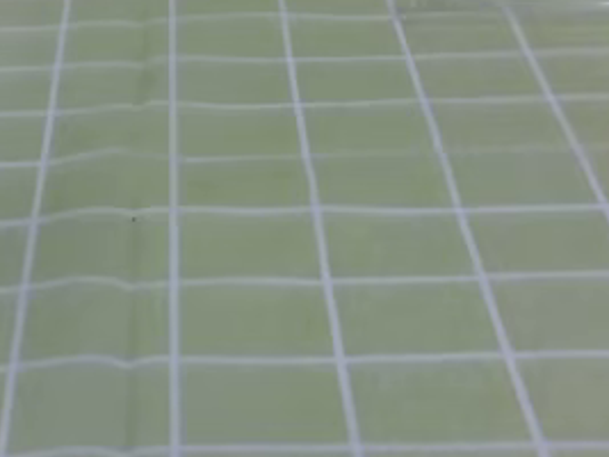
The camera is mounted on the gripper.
Query: Could you estimate how far the surface at 601,78 is from the camera, in cm? Digits only.
Result: 56.0
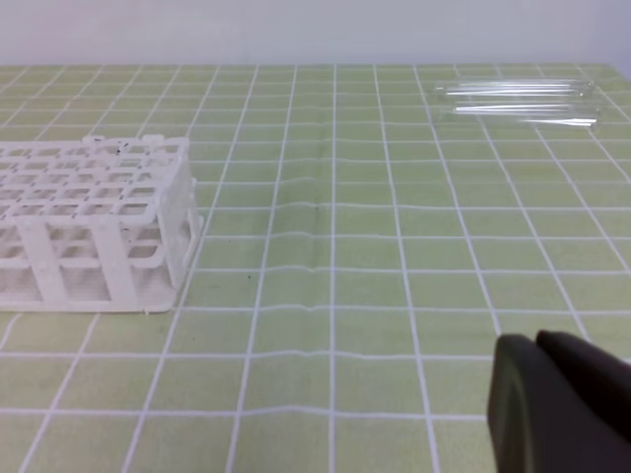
Query: Could you estimate how far the loose tubes located at 513,101 is from the camera, in cm? Digits only.
Result: 63.0
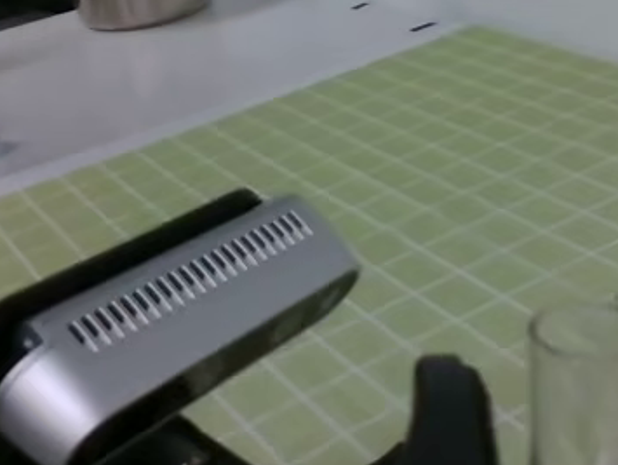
Query: Could you estimate how far the surface at 342,51 is from the camera, in cm? Digits only.
Result: 115.9
